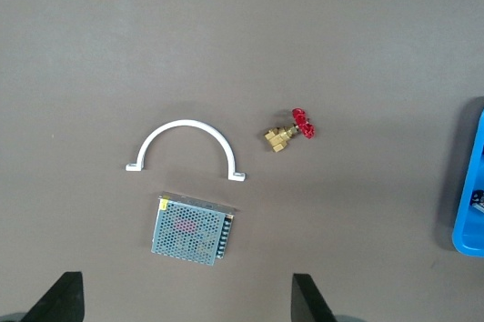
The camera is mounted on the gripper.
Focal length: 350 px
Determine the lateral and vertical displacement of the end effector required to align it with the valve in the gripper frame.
right: 11.9 cm, up: 6.3 cm
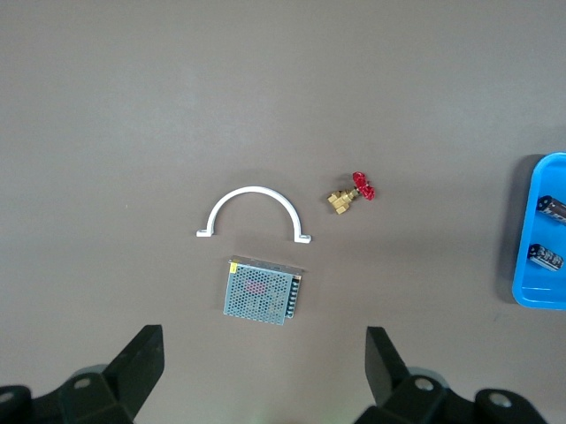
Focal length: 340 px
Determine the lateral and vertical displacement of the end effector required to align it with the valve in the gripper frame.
right: 10.1 cm, up: 5.4 cm
